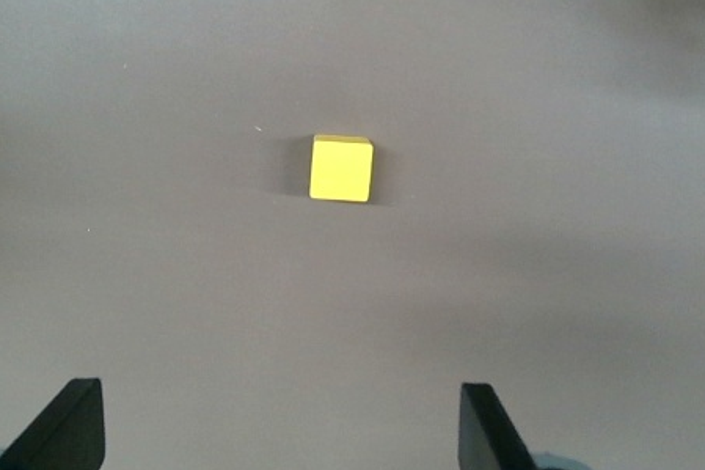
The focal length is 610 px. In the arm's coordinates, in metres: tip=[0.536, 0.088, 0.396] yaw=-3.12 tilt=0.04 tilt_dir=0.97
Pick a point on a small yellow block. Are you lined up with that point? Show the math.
Small yellow block: pixel (343, 159)
Going straight down, the gripper lands at: (320, 185)
Offset right in the picture ≈ 0.018 m
Offset up in the picture ≈ 0.022 m
Picture right, in the arm's axes = (cos(yaw), sin(yaw)) = (cos(-3.12), sin(-3.12)) = (-1.000, -0.022)
Picture up, in the arm's axes = (-sin(yaw), cos(yaw)) = (0.022, -1.000)
Move = offset right · picture right + offset up · picture up = 0.018 · (-1.000, -0.022) + 0.022 · (0.022, -1.000) = (-0.018, -0.022) m
Goal = tip + move = (0.536, 0.088) + (-0.018, -0.022) = (0.518, 0.066) m
Distance to move = √((-0.018)² + (-0.022)²) = 0.028 m
Lined up (within 0.02 m)? 0.028 ≥ 0.02, so no
